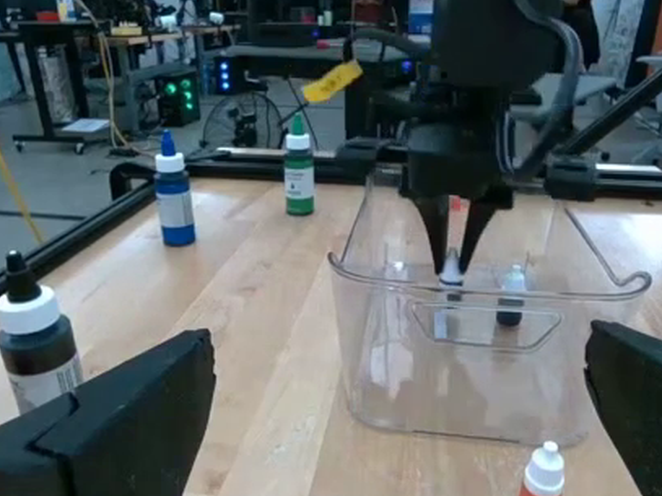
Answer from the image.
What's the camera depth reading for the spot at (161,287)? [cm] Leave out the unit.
47.3
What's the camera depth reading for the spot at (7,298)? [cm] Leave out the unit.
27.0
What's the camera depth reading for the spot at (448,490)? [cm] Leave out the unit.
26.9
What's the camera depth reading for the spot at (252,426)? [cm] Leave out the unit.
31.5
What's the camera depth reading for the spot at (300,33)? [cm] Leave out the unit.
120.4
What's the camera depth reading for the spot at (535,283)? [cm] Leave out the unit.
45.6
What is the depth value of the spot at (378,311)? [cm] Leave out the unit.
26.6
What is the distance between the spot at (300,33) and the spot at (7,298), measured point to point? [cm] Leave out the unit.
107.1
